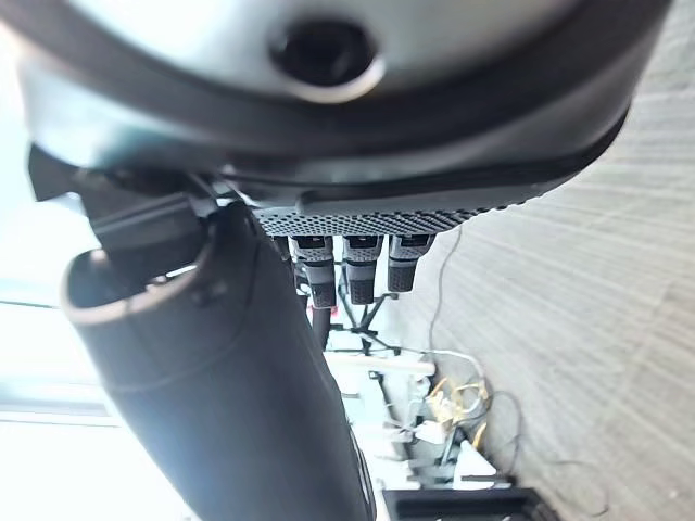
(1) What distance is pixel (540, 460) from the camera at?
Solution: 92 centimeters
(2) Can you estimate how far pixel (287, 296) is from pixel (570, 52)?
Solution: 6 centimeters
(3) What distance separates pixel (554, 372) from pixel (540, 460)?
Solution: 25 centimeters
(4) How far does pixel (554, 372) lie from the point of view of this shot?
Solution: 92 centimeters
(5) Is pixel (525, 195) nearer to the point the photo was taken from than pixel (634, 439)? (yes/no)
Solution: yes
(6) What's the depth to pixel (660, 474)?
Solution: 64 centimeters
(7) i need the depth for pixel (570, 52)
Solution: 4 centimeters
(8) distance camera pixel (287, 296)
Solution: 7 centimeters
